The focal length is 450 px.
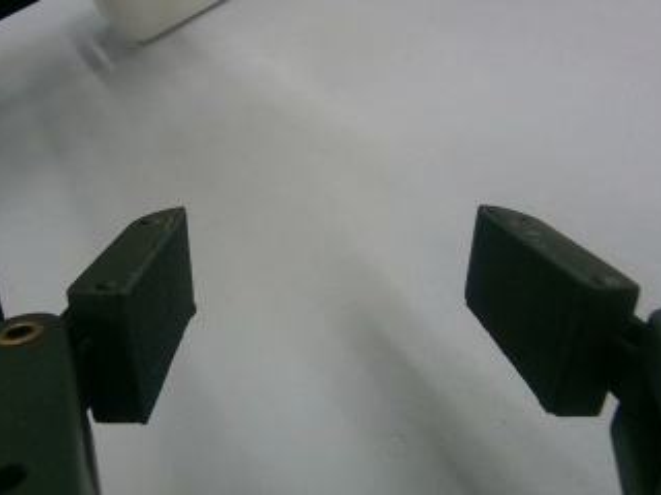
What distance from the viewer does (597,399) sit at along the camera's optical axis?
0.267 feet

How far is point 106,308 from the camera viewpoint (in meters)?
0.069

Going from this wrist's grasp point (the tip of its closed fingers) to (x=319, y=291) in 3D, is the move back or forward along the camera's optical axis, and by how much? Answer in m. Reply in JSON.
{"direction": "forward", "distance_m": 0.061}

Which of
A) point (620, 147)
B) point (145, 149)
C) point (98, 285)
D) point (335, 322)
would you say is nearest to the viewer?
point (98, 285)

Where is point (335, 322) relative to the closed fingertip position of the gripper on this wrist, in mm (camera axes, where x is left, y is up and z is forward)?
(-1, -21, 51)

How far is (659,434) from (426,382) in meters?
0.082

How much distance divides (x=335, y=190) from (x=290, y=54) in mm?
133

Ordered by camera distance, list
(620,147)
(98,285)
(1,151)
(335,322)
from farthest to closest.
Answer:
(1,151)
(620,147)
(335,322)
(98,285)

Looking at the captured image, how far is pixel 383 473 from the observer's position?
0.131 m

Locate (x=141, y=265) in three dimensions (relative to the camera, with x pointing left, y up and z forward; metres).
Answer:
(0.033, -0.003, 0.077)

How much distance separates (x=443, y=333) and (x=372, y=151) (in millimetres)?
99

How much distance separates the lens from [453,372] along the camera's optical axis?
0.476 ft

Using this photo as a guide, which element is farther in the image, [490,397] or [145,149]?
[145,149]

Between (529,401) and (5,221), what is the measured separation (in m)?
0.271

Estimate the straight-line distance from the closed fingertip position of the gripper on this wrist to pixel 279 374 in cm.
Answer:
6.0

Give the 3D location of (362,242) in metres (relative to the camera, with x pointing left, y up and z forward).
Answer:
(-0.013, 0.002, 0.184)

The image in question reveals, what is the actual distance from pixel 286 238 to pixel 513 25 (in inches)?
7.20

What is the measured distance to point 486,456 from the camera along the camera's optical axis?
0.423 feet

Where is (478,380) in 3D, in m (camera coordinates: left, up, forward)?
(-0.045, -0.041, 0.142)

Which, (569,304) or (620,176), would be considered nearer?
(569,304)

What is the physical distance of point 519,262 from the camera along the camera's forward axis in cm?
9.1

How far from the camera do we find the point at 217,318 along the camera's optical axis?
17.4 cm

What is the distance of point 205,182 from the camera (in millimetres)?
227

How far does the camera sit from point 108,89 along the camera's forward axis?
311mm

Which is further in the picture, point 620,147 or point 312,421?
point 620,147

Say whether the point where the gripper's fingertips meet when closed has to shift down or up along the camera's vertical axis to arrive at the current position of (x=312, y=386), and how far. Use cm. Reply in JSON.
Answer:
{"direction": "down", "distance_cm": 4.0}
